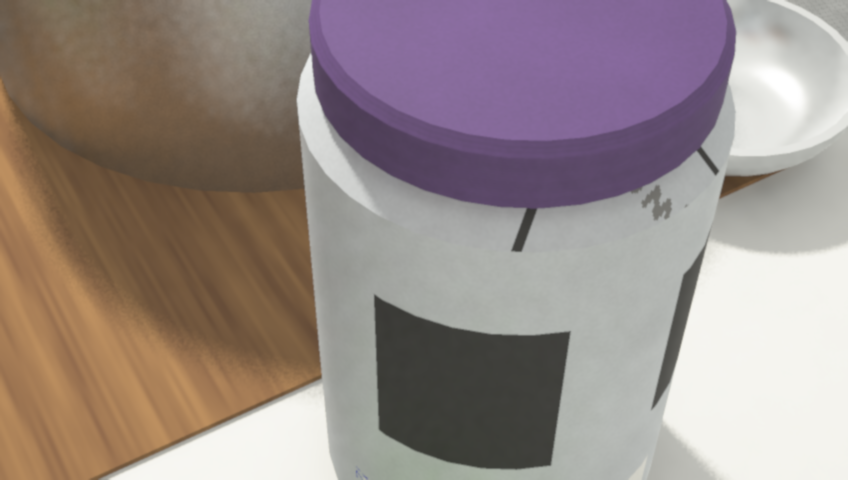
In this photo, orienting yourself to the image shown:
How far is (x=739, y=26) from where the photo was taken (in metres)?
0.409

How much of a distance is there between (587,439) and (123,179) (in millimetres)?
190

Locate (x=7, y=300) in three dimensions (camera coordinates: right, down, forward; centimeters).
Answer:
(-11.7, 1.7, 34.3)

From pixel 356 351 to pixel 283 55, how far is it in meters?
0.121

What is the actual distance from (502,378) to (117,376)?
5.42 inches

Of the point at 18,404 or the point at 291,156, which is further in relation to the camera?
the point at 291,156

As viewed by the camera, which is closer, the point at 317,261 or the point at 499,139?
the point at 499,139

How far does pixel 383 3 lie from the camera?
0.707 ft

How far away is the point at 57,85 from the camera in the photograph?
1.192 ft

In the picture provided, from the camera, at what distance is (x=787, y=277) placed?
1.159 ft

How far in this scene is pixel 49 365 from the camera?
12.89 inches

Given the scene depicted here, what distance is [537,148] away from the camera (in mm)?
191

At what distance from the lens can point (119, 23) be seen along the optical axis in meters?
0.330

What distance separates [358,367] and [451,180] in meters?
0.062

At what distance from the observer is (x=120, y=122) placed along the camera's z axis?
361 mm

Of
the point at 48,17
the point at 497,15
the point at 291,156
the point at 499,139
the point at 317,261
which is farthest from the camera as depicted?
the point at 291,156

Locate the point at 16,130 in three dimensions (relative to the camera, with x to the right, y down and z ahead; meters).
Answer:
(-0.131, -0.035, 0.392)

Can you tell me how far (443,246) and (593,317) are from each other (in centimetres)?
3.3

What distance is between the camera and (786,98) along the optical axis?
398 millimetres

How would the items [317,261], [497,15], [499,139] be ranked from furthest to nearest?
[317,261] > [497,15] > [499,139]

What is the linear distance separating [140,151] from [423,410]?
164 millimetres

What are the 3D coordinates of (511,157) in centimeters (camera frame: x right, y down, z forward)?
(1.4, -1.3, 19.1)

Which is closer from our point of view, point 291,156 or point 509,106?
point 509,106
